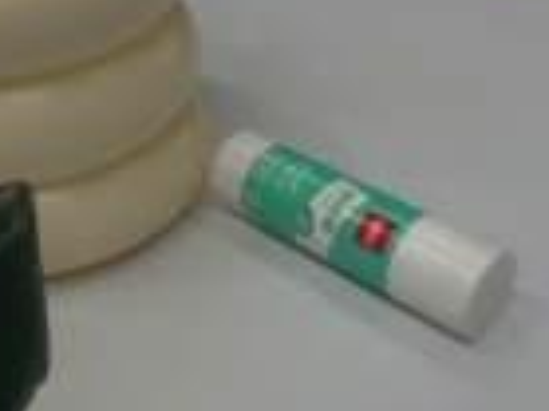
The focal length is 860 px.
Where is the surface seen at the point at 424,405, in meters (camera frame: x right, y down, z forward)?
(0.038, 0.049, 0.213)

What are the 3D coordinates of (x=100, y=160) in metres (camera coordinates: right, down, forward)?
(-0.046, -0.013, 0.238)

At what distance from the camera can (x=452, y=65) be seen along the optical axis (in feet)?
1.147

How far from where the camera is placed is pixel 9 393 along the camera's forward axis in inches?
3.24

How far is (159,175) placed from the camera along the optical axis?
0.836 ft

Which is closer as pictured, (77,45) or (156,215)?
(77,45)

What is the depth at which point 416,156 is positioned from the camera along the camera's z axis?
11.78 inches

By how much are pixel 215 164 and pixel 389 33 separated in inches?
5.45

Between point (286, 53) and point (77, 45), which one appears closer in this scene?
point (77, 45)

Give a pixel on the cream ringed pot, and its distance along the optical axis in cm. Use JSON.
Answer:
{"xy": [9, 53], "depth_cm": 20.9}

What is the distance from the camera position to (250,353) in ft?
0.759

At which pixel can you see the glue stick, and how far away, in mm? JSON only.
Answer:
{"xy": [361, 235], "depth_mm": 236}

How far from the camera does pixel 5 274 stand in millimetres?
80

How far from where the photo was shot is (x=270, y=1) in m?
0.407

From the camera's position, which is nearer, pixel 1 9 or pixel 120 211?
pixel 1 9

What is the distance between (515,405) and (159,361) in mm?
92

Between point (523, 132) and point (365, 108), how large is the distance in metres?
0.060

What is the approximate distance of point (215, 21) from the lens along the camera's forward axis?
392mm

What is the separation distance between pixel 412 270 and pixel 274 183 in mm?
53
